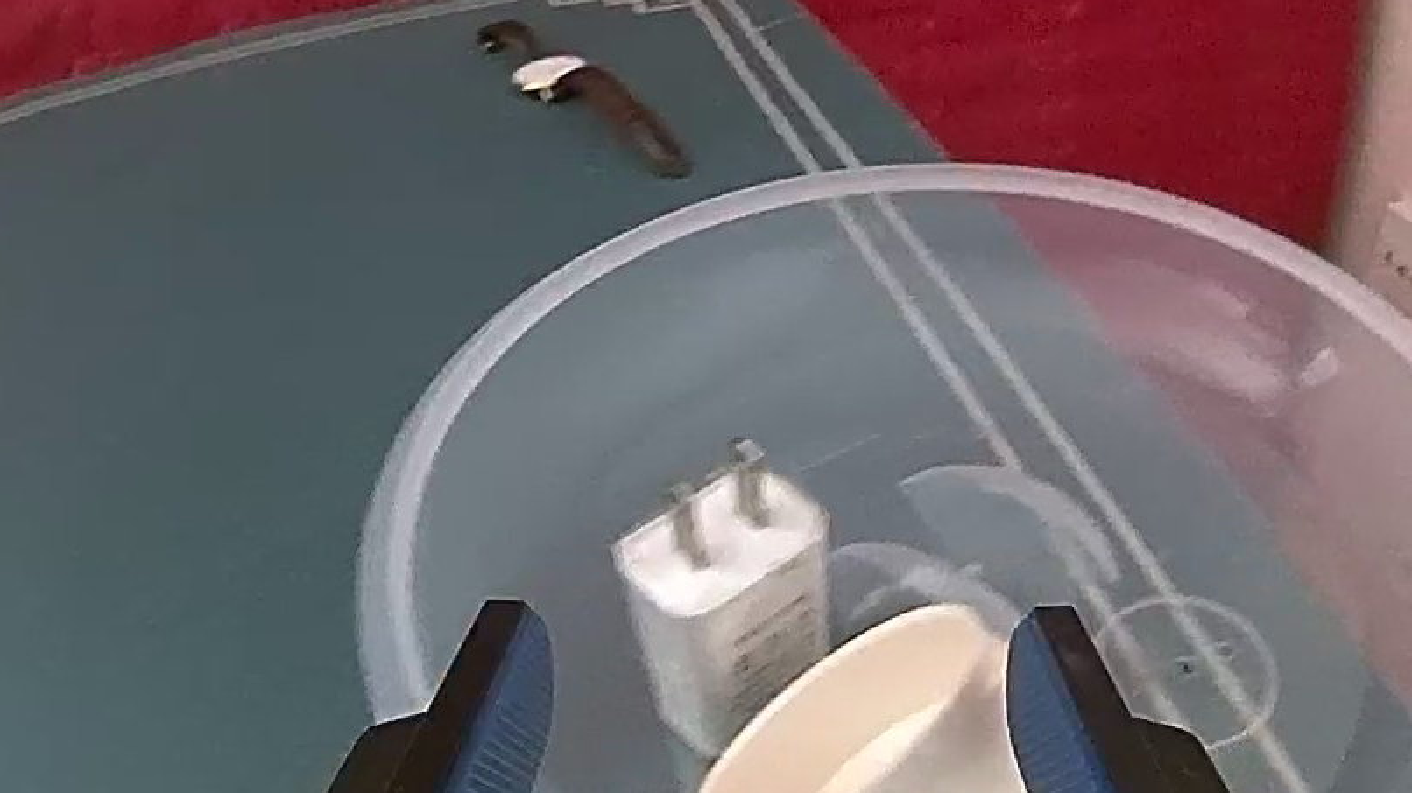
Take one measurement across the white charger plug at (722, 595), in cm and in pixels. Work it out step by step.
True span ≈ 3.8 cm
Endpoints: (647, 667), (817, 505)
Span in the image = √((817 - 647)² + (667 - 505)²) = 235 px
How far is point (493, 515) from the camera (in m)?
0.208
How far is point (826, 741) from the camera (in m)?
0.147
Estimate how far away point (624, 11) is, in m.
0.506
